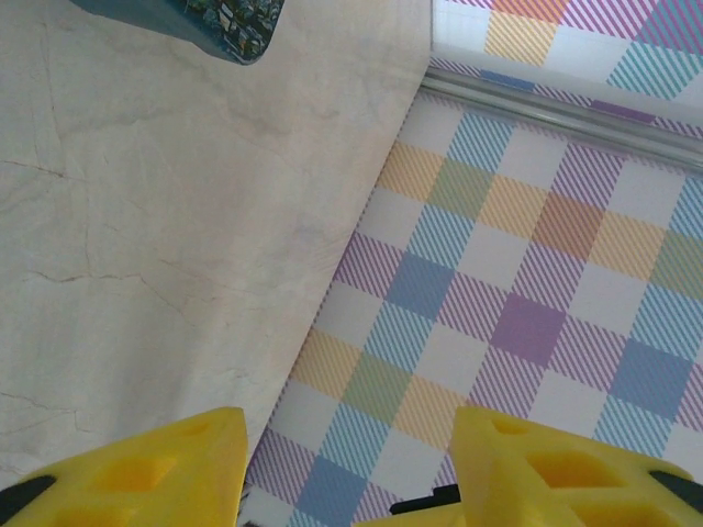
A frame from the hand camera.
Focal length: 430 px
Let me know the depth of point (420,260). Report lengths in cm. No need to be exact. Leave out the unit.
71

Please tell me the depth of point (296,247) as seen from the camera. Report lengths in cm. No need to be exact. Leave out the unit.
47

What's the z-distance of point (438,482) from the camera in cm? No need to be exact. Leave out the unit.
64

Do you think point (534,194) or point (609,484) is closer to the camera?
point (609,484)

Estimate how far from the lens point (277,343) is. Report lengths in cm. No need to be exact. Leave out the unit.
53

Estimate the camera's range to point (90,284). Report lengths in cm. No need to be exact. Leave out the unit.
22

